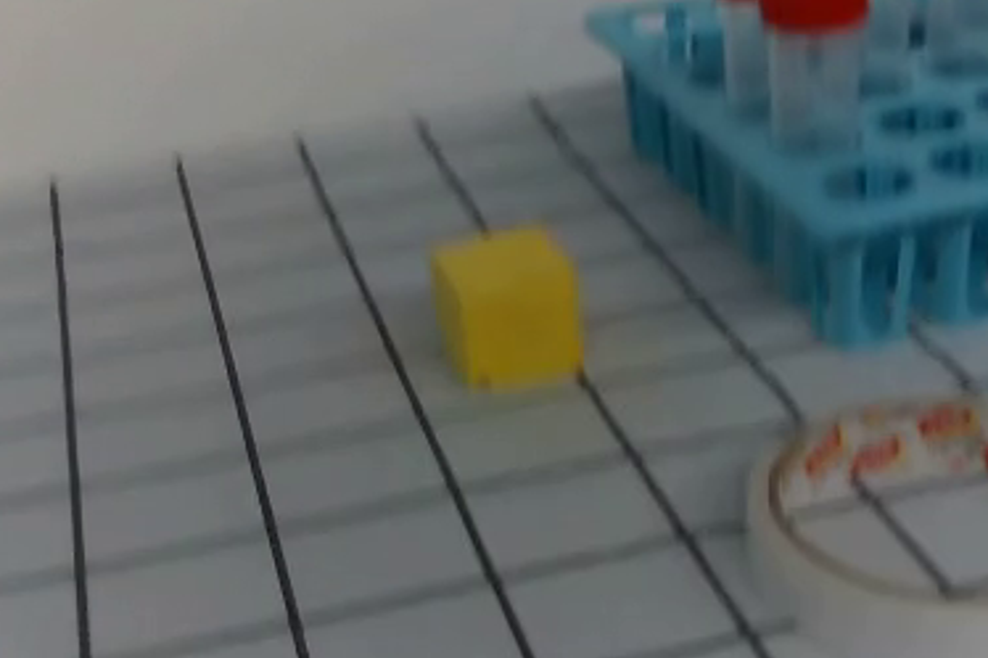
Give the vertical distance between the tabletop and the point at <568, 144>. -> 0.0 cm
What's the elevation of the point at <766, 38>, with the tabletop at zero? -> 7.8 cm
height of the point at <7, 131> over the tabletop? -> 2.5 cm
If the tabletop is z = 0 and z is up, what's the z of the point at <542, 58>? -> 2.3 cm
